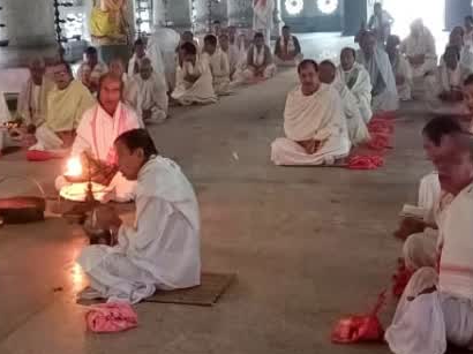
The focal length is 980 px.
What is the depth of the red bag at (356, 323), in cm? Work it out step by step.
Edges: (332, 333), (387, 298)
True size ≈ 31.7 cm
Size in pixels = sqrt((387 - 332)^2 + (333 - 298)^2) = 65 px
Distance from the camera = focal length * true size / size in pixels = 980 * 31.7 / 65 = 477.9 cm
